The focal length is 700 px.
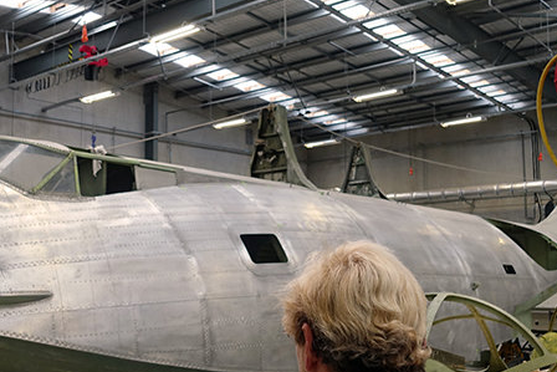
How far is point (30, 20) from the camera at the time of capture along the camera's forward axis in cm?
2004

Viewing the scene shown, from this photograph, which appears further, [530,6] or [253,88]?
[253,88]

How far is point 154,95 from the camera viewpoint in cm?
2644

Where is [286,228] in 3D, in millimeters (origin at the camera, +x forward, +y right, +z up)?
(8038, 79, -481)

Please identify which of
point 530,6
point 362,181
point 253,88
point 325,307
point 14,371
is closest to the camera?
point 325,307

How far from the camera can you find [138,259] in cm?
653

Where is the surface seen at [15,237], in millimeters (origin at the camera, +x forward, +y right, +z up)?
(5942, -2298, -445)

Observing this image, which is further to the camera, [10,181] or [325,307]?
[10,181]

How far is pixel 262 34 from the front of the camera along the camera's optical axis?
2157 cm

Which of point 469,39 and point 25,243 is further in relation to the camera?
point 469,39

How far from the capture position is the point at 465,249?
10.5 meters

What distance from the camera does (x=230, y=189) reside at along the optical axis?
836 centimetres

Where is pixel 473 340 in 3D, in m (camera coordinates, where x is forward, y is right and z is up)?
(9.67, 2.56, -2.05)

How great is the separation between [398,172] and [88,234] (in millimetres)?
26734

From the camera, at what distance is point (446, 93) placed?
1077 inches

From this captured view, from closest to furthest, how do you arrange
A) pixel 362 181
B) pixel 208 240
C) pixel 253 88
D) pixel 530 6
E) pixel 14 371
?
pixel 14 371 < pixel 208 240 < pixel 362 181 < pixel 530 6 < pixel 253 88

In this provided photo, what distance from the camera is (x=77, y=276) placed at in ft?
19.8

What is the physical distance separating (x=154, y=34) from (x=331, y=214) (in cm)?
984

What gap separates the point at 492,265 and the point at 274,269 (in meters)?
4.63

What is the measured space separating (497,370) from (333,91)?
20.1 m

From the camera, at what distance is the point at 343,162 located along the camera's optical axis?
33948 millimetres

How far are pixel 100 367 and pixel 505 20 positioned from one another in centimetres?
1838

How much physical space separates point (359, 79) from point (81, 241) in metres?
20.4
